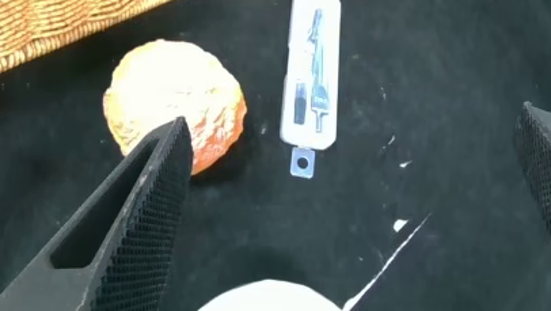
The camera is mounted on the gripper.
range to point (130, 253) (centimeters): 9
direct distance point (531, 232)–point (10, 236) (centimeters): 34
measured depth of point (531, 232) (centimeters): 32
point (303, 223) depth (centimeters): 27
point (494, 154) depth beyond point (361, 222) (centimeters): 5
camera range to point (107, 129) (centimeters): 26
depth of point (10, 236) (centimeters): 23
